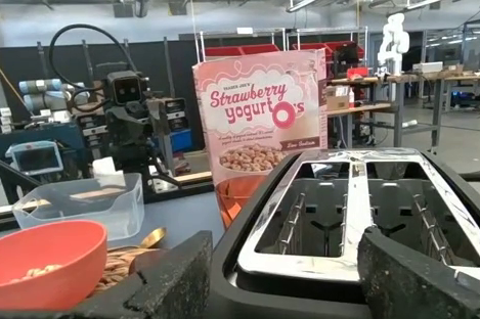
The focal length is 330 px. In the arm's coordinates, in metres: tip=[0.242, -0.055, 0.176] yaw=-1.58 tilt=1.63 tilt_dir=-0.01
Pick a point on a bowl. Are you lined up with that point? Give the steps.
Bowl: at (67, 243)
Where the gripper would land, going straight down: (285, 275)
Error right in the picture ~ -0.264 m
Error up in the picture ~ 0.282 m
Picture right, in the arm's axes = (cos(yaw), sin(yaw)) = (cos(-1.58), sin(-1.58)) = (-0.009, -1.000)
Picture up, in the arm's axes = (-sin(yaw), cos(yaw)) = (1.000, -0.009)
Move = error right * picture right + error up * picture up = -0.264 * (-0.009, -1.000) + 0.282 * (1.000, -0.009) = (0.284, 0.261) m
Goal = tip + move = (0.242, -0.055) + (0.284, 0.261) = (0.526, 0.206) m
Length of the move = sqrt(0.284**2 + 0.261**2) = 0.386 m
Lined up (within 0.02 m)? 0.386 >= 0.02, so no
